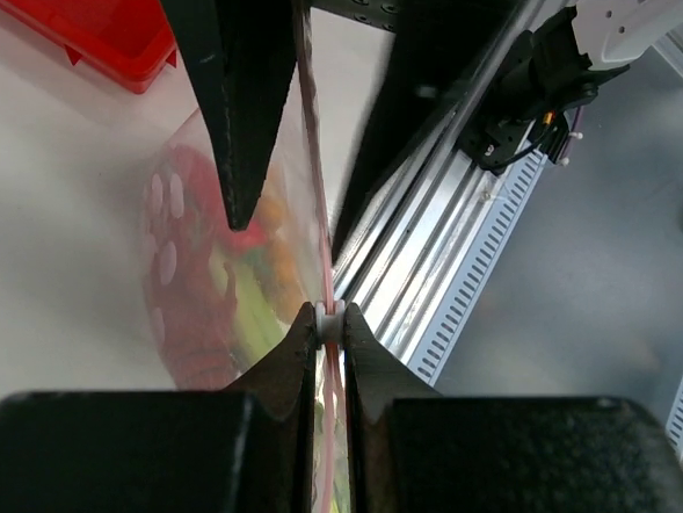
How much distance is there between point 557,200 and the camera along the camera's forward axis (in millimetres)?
579

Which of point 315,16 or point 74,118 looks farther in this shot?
point 315,16

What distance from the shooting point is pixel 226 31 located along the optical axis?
10.3cm

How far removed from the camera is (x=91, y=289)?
391 millimetres

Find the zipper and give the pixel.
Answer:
(319, 208)

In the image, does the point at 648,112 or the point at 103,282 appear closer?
the point at 103,282

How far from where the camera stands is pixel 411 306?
0.493 m

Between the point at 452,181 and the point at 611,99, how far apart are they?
302 mm

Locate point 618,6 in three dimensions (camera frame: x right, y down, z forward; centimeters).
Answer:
(23.7, -21.3, 38.6)

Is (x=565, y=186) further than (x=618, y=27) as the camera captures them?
Yes

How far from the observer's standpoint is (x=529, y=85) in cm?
49.9

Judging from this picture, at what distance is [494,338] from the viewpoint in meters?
0.524

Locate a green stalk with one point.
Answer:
(259, 324)

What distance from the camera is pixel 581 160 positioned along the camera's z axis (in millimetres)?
601

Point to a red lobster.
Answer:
[200,336]

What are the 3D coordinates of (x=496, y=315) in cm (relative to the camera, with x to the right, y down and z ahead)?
(18.1, 6.8, 52.9)

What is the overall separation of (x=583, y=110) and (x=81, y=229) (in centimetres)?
62.4

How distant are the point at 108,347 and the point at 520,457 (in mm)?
423

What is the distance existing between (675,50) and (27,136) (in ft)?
2.838

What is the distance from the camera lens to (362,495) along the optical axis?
0.060 meters
